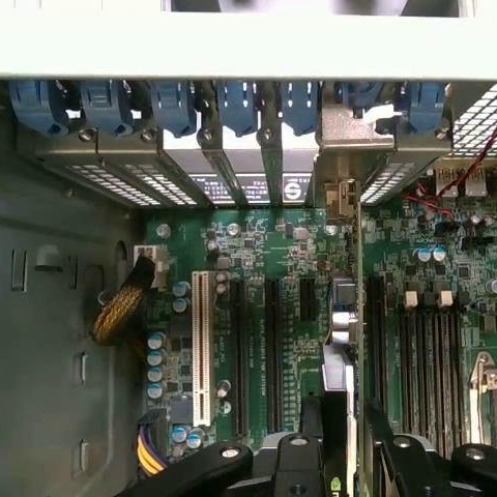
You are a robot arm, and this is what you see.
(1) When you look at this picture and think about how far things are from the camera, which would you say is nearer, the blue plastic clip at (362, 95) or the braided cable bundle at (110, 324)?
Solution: the blue plastic clip
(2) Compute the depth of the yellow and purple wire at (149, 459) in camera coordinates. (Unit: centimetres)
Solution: 20.0 cm
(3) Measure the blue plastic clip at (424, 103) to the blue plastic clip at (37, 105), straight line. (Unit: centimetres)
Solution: 11.8 cm
